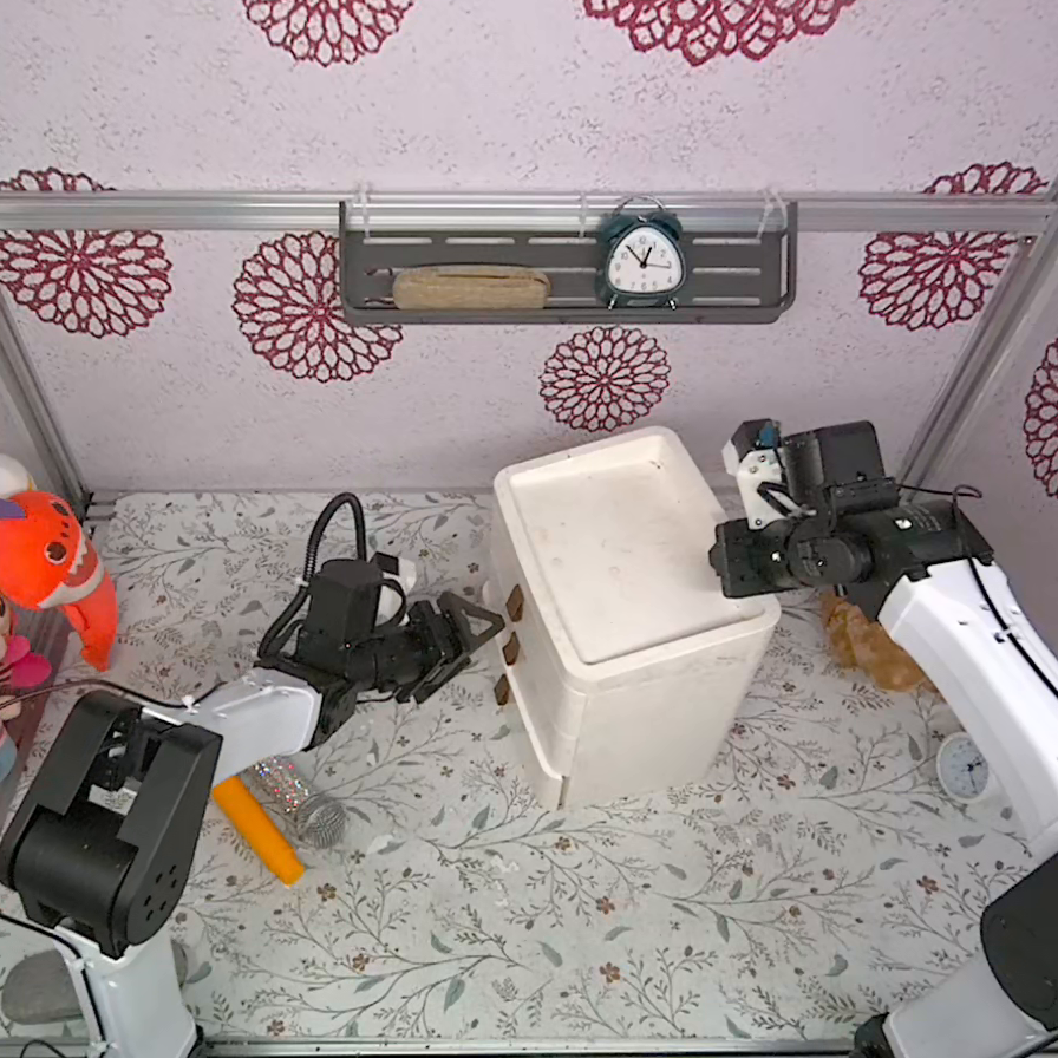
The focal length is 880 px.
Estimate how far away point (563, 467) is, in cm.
91.8
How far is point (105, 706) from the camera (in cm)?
53.5
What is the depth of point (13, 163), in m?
0.916
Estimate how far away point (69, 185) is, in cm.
94.2
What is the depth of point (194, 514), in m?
1.218
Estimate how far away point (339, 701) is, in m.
0.737
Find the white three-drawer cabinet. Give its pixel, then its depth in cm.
(637, 665), 76.0 cm
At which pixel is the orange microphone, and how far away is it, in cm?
(242, 805), 92.0 cm
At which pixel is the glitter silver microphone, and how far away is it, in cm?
(309, 823), 88.6 cm
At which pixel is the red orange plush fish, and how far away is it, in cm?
(37, 554), 90.4 cm
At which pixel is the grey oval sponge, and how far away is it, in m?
(38, 988), 0.797 m
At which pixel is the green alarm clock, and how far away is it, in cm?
(644, 258), 91.5 cm
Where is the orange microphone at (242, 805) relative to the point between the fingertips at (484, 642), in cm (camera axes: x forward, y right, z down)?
-1.2, -25.4, 17.0
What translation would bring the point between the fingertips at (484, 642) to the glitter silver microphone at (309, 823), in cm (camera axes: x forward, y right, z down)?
-4.6, -17.8, 17.9
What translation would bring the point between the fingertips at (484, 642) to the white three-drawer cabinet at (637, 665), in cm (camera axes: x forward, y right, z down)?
-17.2, 12.6, 0.7
